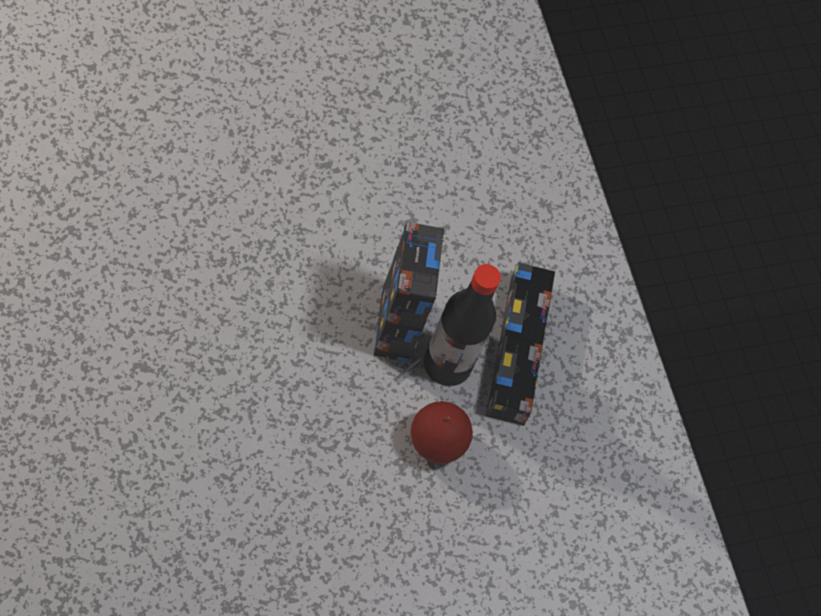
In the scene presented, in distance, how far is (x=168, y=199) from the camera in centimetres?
249.8

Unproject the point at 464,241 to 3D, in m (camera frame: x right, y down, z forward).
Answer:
(0.067, -0.082, 2.544)

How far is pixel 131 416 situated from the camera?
236.3 centimetres

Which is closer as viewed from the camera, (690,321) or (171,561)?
(171,561)

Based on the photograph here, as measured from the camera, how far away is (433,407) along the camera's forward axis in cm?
237.0

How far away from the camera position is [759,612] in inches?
130.52

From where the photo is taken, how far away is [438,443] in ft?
7.716

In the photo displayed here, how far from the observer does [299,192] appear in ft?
8.313

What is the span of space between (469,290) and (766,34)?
1740 mm

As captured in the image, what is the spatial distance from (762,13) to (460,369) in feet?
5.551

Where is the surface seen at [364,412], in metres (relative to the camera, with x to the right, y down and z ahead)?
(-0.054, 0.123, 2.417)

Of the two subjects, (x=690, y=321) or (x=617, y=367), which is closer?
(x=617, y=367)

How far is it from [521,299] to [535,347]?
0.065 metres

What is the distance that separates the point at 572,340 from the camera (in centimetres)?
250.9

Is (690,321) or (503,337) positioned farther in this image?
(690,321)

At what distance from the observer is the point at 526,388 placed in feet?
7.948

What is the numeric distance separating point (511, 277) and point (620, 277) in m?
0.144
